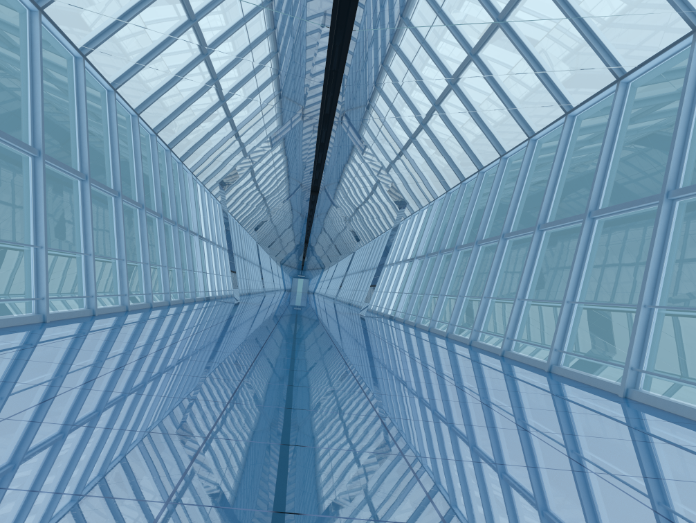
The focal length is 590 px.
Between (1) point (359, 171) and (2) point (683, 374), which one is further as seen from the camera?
(2) point (683, 374)

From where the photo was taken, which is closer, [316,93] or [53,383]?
[53,383]

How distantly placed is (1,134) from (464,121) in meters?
7.70

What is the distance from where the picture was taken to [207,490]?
2.60 metres

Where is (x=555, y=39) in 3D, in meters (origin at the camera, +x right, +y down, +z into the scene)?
(2.69, -2.76, 7.08)

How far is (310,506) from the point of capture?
101 inches

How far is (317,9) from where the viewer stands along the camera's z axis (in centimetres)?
582

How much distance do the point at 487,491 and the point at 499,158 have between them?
13299 mm

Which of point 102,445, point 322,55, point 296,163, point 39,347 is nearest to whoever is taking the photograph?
point 102,445

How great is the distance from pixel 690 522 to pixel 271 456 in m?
1.82

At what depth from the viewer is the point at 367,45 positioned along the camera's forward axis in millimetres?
6694

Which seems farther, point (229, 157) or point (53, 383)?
point (229, 157)

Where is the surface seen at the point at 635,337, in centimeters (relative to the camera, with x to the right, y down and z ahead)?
(314, 77, 694)

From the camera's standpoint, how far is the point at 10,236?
2878 cm

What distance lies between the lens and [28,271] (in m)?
27.6

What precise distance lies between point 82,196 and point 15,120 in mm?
26159

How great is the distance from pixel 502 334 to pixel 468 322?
5.10ft

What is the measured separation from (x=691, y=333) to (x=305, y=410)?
37.1 metres

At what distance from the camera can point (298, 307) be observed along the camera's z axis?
2480cm

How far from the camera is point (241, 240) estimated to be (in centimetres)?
4236

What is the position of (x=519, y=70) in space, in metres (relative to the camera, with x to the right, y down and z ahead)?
(2.53, -2.72, 8.23)

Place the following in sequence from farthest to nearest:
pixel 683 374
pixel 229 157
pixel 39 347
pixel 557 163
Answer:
pixel 683 374, pixel 229 157, pixel 557 163, pixel 39 347

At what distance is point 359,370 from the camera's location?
6.78m
